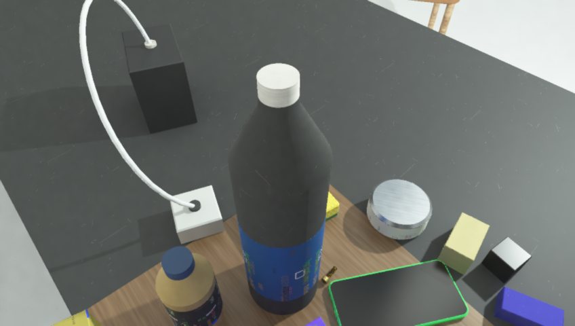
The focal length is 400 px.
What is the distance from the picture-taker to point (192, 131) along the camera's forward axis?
2.276 ft

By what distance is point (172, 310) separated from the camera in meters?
0.405

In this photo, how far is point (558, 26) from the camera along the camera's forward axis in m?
2.184

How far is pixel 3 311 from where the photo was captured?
1.124 meters

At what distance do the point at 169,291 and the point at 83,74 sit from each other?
23.51 inches

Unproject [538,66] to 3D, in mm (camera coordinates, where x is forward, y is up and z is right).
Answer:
(1927, 468, 1218)

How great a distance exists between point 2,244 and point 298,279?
1266 mm

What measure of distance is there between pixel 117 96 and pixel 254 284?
0.502 m

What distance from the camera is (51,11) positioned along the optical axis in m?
0.989

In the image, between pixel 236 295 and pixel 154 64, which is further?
pixel 154 64

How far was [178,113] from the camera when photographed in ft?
2.225

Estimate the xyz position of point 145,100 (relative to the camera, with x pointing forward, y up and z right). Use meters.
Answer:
(0.637, 0.100, -0.228)

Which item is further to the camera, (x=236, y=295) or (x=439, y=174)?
(x=439, y=174)

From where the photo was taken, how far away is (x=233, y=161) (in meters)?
0.318

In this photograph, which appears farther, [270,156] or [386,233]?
[386,233]

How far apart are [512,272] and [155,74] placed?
561 millimetres

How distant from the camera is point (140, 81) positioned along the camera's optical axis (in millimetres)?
610
